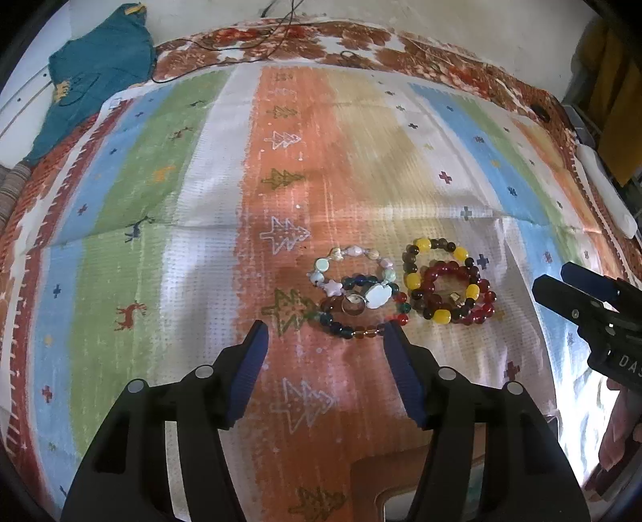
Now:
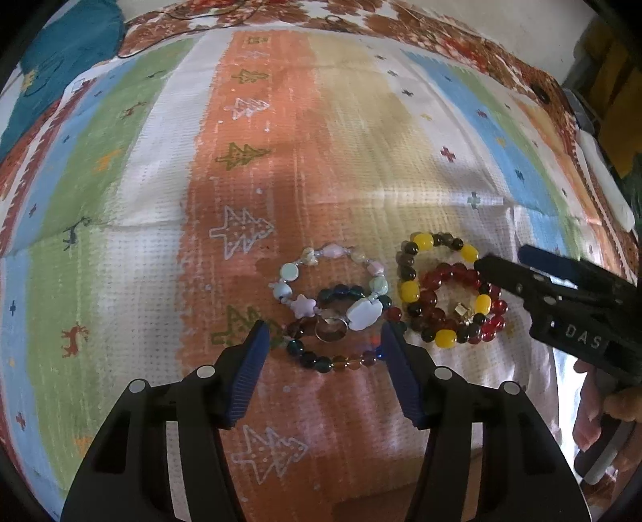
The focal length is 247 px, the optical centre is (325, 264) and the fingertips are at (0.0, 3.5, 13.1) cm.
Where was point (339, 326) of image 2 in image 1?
[359, 305]
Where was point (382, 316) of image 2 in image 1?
[391, 298]
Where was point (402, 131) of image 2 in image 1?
[407, 159]
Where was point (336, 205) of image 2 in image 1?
[356, 218]
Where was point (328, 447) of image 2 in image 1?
[350, 403]
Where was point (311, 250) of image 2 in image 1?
[338, 250]
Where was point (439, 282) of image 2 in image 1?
[436, 275]
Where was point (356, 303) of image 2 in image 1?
[372, 287]
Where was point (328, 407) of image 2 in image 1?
[350, 367]
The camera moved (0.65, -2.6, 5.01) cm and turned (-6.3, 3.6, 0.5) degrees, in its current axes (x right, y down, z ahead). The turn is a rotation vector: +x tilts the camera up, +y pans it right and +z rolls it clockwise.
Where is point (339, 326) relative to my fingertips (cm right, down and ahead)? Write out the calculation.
In image 1: (359, 305)
Lens distortion: small
Corrected for the turn = (359, 305) rotated by (6.3, -3.6, -0.5) degrees = (343, 277)
Disparity in y = 277 - 326 = -49 px
Pixels from centre = 277 - 264 = 13 px
Depth = (focal length * move down - pixels from centre * move ahead) / disparity = (247 * (-2.6) - 13 * 5.01) / (-49) = (-642.2 - 65.13) / (-49) = -707.33 / (-49) = 14.4 cm
Right of the camera = (x - centre x) * depth / focal length = (339 - 325) * 14.4 / 247 = 0.8 cm
Down from the camera = (y - centre y) * depth / focal length = (326 - 264) * 14.4 / 247 = 3.6 cm
From the fingertips = (right, down, depth) - fingertips = (0.8, 3.6, 14.4) - (0.0, 3.5, 13.1) = (0.8, 0.1, 1.3) cm
Would closing now pinch that exact spot? maybe
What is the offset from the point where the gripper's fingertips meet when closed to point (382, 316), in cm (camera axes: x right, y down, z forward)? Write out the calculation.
In image 1: (391, 298)
Lens distortion: small
Corrected for the turn = (391, 298) rotated by (6.3, -3.6, -0.5) degrees = (374, 270)
Disparity in y = 270 - 316 = -46 px
Pixels from centre = 270 - 264 = 6 px
Depth = (focal length * move down - pixels from centre * move ahead) / disparity = (247 * (-2.6) - 6 * 5.01) / (-46) = (-642.2 - 30.06) / (-46) = -672.26 / (-46) = 14.6 cm
Right of the camera = (x - centre x) * depth / focal length = (382 - 325) * 14.6 / 247 = 3.4 cm
Down from the camera = (y - centre y) * depth / focal length = (316 - 264) * 14.6 / 247 = 3.1 cm
From the fingertips = (right, down, depth) - fingertips = (3.4, 3.1, 14.6) - (0.0, 3.5, 13.1) = (3.4, -0.4, 1.5) cm
Would closing now pinch that exact spot? no
